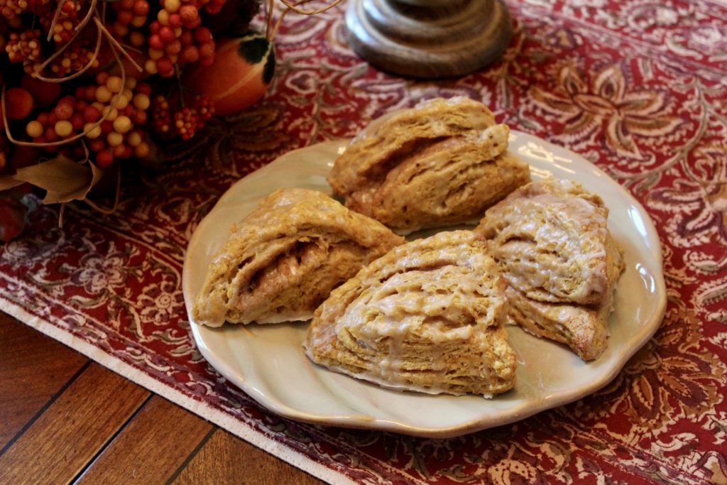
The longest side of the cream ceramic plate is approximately 10 inches.
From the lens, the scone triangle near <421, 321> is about 24 inches away.
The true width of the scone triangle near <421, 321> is 4 inches.
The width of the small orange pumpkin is 2 inches.
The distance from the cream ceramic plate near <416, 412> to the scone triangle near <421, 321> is 2 inches.
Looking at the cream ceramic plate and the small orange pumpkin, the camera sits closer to the cream ceramic plate.
